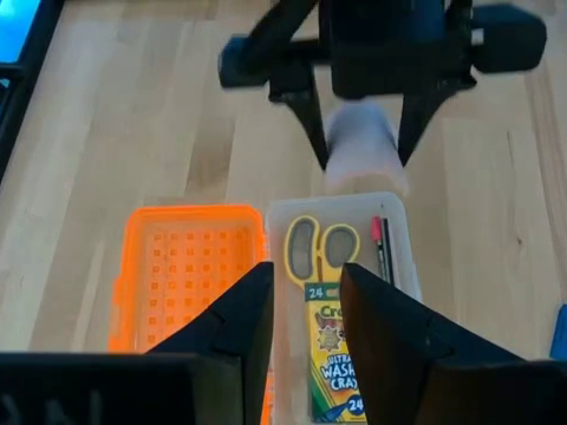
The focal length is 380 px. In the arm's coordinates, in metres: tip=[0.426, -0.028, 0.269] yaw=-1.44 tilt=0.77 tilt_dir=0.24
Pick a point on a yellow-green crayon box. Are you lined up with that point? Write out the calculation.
Yellow-green crayon box: pixel (332, 346)
Where the gripper would land if it went straight down: (318, 350)
Offset right in the image ≈ 0.012 m
Offset up in the image ≈ 0.004 m
Image right, in the arm's axes = (cos(yaw), sin(yaw)) = (cos(-1.44), sin(-1.44)) = (0.130, -0.991)
Image up, in the arm's axes = (-sin(yaw), cos(yaw)) = (0.991, 0.130)
Move = offset right * image right + offset up * image up = 0.012 * (0.130, -0.991) + 0.004 * (0.991, 0.130) = (0.006, -0.011) m
New position = tip + move = (0.426, -0.028) + (0.006, -0.011) = (0.432, -0.039) m
Length of the move = sqrt(0.006^2 + (-0.011)^2) = 0.013 m
Lined up (within 0.02 m)? 0.013 < 0.02, so yes
